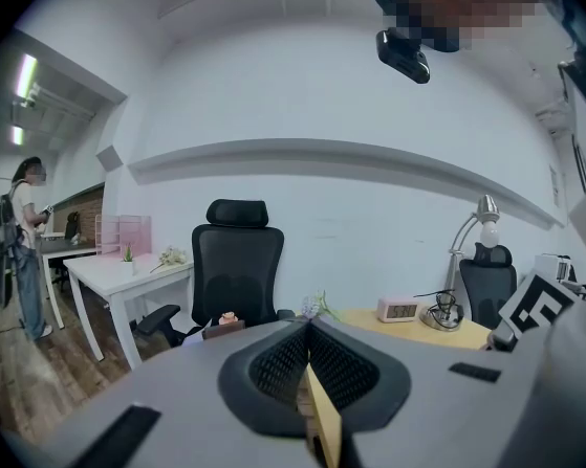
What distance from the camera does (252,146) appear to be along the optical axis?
86.4 cm

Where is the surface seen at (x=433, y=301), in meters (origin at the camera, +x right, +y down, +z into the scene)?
(0.966, 0.457, 0.795)

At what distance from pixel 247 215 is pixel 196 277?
1.460 ft

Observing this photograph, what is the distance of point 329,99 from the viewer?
740 mm

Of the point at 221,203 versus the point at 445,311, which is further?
the point at 221,203

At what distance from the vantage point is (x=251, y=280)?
2.618 ft

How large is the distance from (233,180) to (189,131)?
1.508 feet

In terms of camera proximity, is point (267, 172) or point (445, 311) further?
point (267, 172)

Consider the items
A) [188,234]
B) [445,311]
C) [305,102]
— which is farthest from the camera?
[188,234]

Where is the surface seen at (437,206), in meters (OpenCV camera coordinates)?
(0.936, -0.196, 0.792)

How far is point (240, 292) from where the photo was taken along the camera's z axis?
0.779 metres

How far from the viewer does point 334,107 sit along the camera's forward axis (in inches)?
29.02

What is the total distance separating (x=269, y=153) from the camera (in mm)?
928

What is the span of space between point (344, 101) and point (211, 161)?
0.910m

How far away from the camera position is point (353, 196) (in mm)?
867

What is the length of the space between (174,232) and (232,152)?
693 millimetres

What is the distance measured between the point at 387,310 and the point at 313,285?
1.757 feet

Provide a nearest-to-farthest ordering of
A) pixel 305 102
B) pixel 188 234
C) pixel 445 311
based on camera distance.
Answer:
pixel 445 311
pixel 305 102
pixel 188 234

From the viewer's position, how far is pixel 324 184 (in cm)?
88.9

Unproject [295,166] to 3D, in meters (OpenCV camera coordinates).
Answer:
(0.008, -0.400, 0.911)

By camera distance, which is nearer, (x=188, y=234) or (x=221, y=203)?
(x=221, y=203)

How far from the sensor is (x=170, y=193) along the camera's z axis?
1030 millimetres

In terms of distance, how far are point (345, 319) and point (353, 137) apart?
84.4 centimetres
